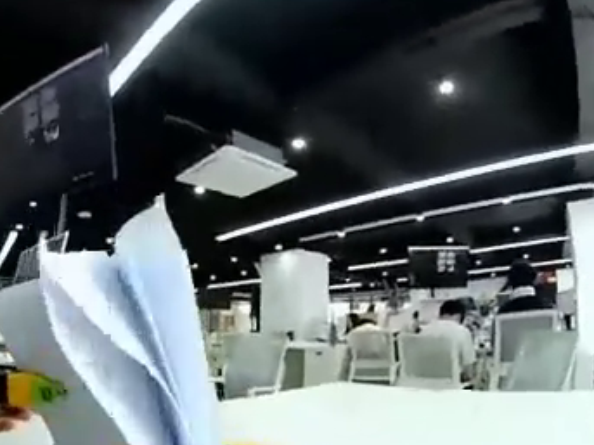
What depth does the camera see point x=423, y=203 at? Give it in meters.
From the viewpoint of this photo, point x=423, y=203 is 5.434m away.

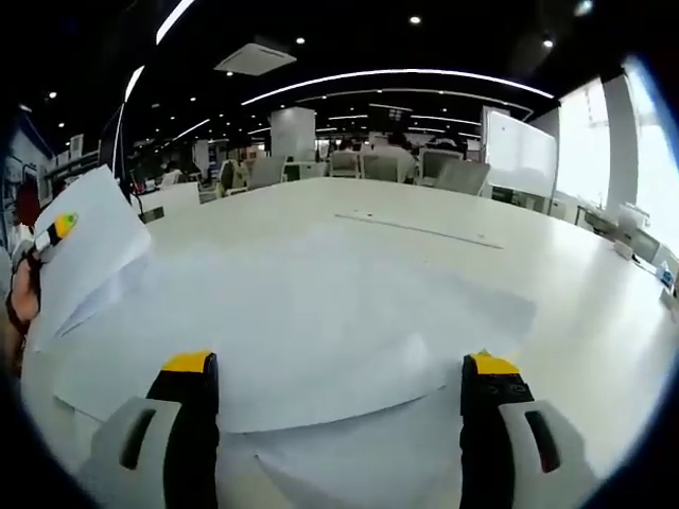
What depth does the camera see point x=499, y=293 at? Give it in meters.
From the viewpoint of this photo, point x=499, y=293 is 0.175m away.

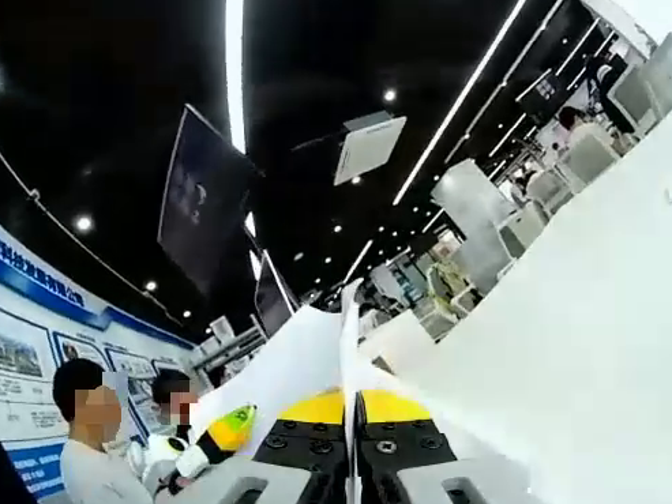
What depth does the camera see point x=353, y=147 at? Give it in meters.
From the viewpoint of this photo, point x=353, y=147 is 3.159m away.

